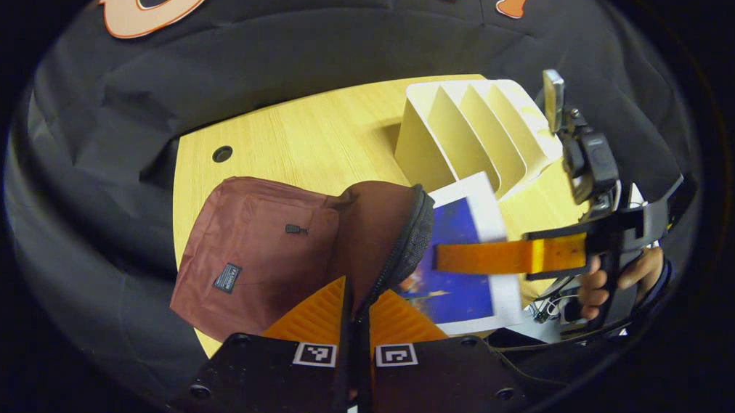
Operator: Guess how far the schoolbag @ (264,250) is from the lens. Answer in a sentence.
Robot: The range from the camera to the schoolbag @ (264,250) is 31.5 cm.
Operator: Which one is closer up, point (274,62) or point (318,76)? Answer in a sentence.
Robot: The nearer to the camera, of point (274,62) and point (318,76), is point (274,62).
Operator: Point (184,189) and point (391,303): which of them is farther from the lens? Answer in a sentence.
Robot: Measured from the camera, the farther of point (184,189) and point (391,303) is point (184,189).
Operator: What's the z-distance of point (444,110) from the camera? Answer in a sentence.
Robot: Point (444,110) has a depth from the camera of 39.8 cm.
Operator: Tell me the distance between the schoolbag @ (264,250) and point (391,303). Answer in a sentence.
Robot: Going straight from the schoolbag @ (264,250) to point (391,303) covers 25.9 cm.
